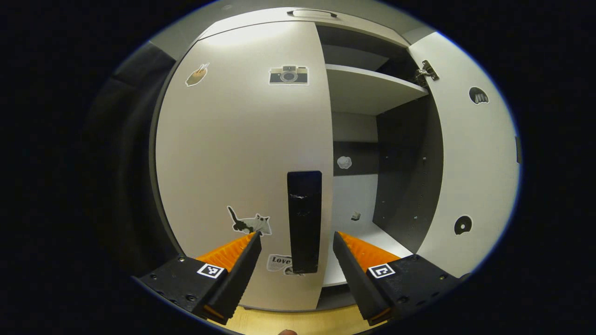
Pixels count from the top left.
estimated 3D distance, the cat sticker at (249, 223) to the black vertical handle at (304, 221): 7.9 cm
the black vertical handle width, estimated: 2.9 cm
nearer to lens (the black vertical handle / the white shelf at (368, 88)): The black vertical handle
